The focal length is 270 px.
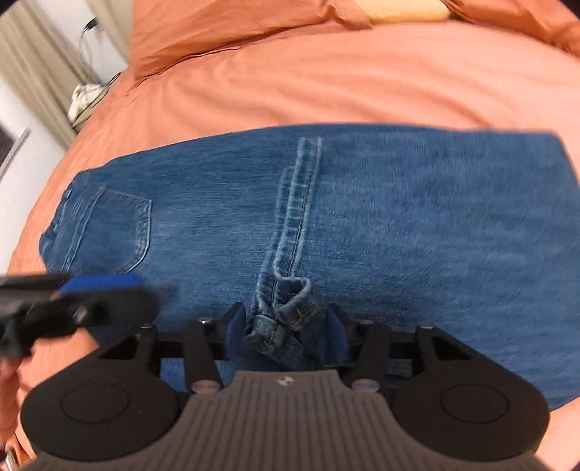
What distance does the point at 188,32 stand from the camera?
1.496 feet

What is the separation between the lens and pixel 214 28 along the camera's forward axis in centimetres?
44.0

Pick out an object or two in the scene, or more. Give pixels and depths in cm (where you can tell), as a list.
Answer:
- hems (290, 232)
- orange sheet (326, 79): 33.0 cm
- jeans (416, 225)

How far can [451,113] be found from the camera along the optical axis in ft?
0.796

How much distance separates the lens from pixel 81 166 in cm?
51.3

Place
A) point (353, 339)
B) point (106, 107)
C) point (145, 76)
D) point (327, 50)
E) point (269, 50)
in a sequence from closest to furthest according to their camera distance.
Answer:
1. point (353, 339)
2. point (327, 50)
3. point (269, 50)
4. point (145, 76)
5. point (106, 107)

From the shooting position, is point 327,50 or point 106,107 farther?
point 106,107

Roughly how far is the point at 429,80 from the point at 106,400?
1.360 feet

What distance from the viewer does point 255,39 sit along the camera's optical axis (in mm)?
454

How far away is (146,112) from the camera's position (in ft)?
1.594

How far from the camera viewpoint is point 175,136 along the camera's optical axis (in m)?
0.384

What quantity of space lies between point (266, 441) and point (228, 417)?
10 mm

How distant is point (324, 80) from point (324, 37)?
179mm

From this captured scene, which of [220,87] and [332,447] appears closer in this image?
[332,447]

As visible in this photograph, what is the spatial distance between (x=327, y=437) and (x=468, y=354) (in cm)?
5.2

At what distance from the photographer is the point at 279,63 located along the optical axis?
1.282ft

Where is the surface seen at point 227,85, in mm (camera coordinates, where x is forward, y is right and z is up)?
(409, -110, 284)

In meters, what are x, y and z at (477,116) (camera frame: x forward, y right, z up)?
(0.229, 0.219, 0.149)
